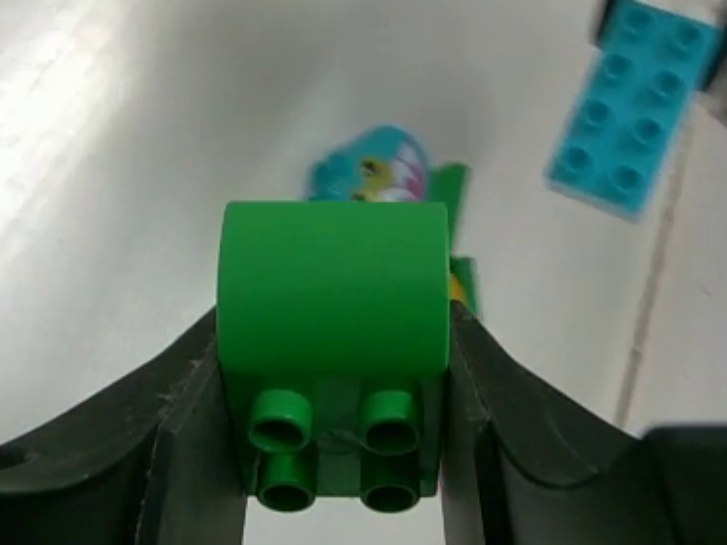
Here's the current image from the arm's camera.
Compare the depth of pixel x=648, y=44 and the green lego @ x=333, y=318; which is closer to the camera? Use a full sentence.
When pixel x=648, y=44 and the green lego @ x=333, y=318 are compared by distance to the camera, the closer is the green lego @ x=333, y=318.
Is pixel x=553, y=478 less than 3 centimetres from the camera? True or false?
false
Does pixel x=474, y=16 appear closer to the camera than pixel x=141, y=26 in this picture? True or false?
false
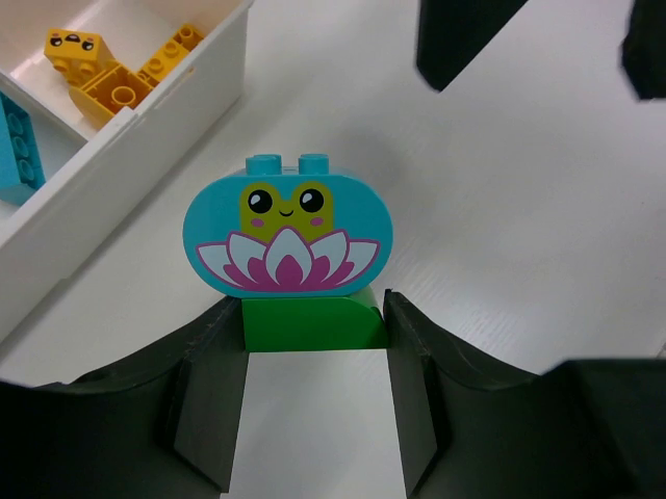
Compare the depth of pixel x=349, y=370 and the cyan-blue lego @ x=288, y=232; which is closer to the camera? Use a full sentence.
When pixel x=349, y=370 and the cyan-blue lego @ x=288, y=232 are compared by distance to the camera, the closer is the cyan-blue lego @ x=288, y=232.
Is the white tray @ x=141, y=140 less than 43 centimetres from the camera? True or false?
true
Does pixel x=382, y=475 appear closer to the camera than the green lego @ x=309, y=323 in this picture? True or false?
false
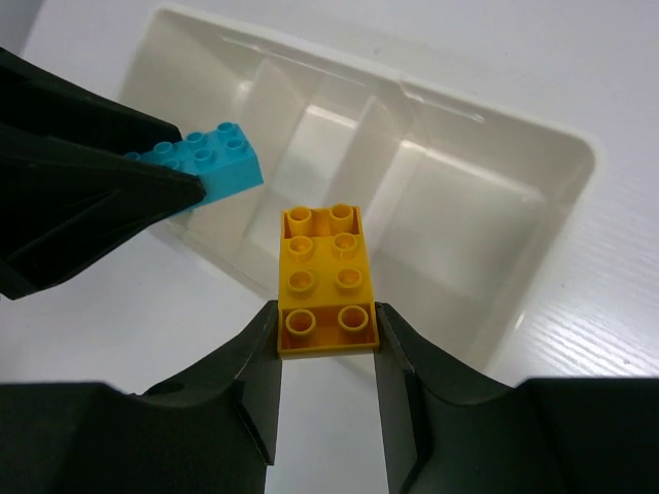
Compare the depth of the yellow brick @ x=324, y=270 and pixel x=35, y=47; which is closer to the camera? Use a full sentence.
When the yellow brick @ x=324, y=270 and pixel x=35, y=47 are compared by distance to the camera, the closer is the yellow brick @ x=324, y=270.
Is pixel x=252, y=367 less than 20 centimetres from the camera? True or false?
true
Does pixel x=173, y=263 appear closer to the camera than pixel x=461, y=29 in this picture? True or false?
false
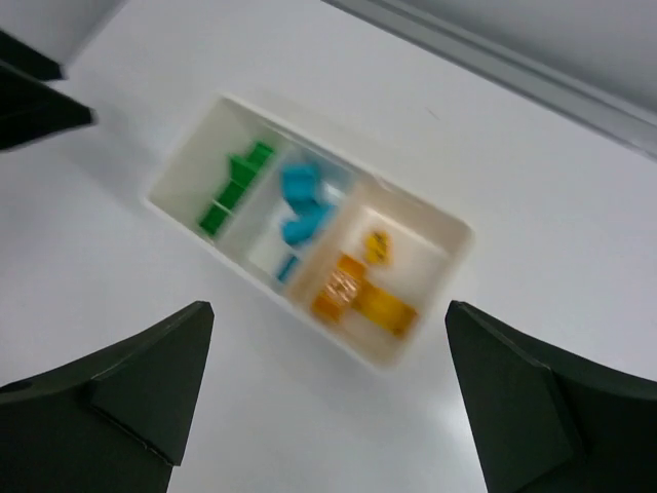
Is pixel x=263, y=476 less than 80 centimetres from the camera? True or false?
true
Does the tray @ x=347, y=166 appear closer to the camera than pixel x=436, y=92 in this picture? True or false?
true
